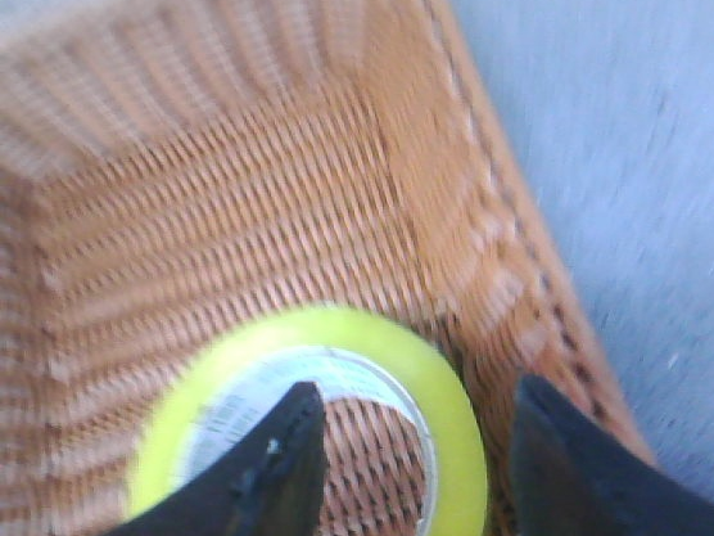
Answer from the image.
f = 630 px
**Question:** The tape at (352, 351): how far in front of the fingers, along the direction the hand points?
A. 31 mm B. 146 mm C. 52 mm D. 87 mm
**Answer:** D

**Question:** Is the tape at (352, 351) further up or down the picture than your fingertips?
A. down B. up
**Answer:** B

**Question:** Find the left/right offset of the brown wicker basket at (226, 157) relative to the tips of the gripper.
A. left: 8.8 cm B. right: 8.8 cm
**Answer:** A

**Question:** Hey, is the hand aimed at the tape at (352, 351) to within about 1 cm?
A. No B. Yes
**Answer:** A

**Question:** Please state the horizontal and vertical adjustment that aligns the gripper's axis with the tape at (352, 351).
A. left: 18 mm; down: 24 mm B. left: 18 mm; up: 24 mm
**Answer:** A

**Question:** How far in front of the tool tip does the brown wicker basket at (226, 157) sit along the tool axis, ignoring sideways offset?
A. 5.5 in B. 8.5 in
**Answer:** B

